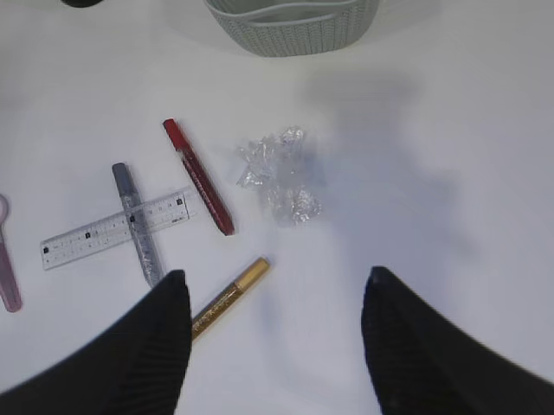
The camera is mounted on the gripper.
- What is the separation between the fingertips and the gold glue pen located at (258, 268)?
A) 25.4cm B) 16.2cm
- A
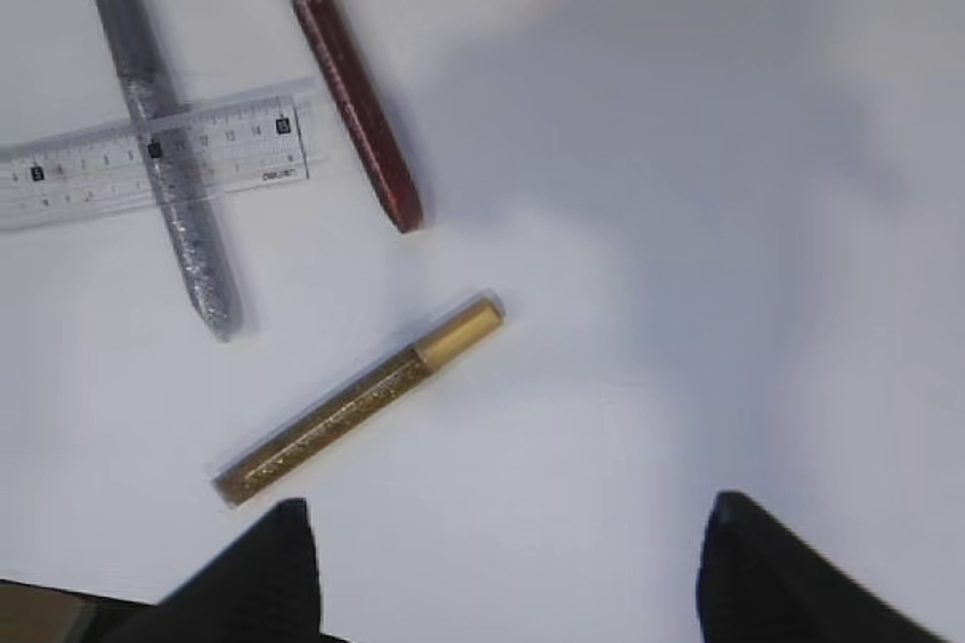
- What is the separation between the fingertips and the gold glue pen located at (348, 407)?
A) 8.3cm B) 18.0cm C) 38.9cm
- B
